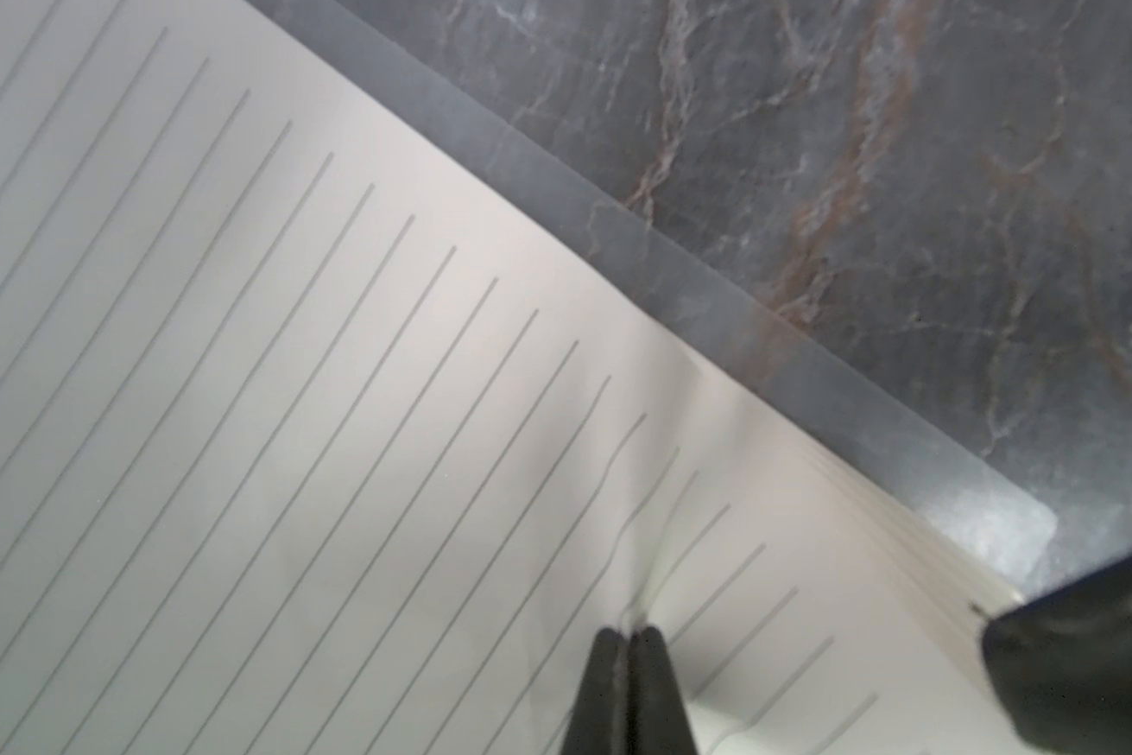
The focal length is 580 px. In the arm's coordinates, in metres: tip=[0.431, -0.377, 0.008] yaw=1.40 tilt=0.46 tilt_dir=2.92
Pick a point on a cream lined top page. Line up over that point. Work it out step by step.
Cream lined top page: pixel (258, 456)
Going straight down, the gripper lands at: (629, 634)
Error right in the image ≈ -0.063 m
Error up in the image ≈ 0.030 m
Image right, in the arm's axes = (cos(yaw), sin(yaw)) = (cos(1.40), sin(1.40)) = (0.170, 0.985)
Image up, in the arm's axes = (-sin(yaw), cos(yaw)) = (-0.985, 0.170)
Move = error right × image right + error up × image up = -0.063 × (0.170, 0.985) + 0.030 × (-0.985, 0.170) = (-0.040, -0.057) m
Goal = tip + move = (0.431, -0.377) + (-0.040, -0.057) = (0.391, -0.434) m
Length of the move = √((-0.040)² + (-0.057)²) = 0.070 m
Lined up to begin with (within 0.02 m)? 0.070 ≥ 0.02, so no
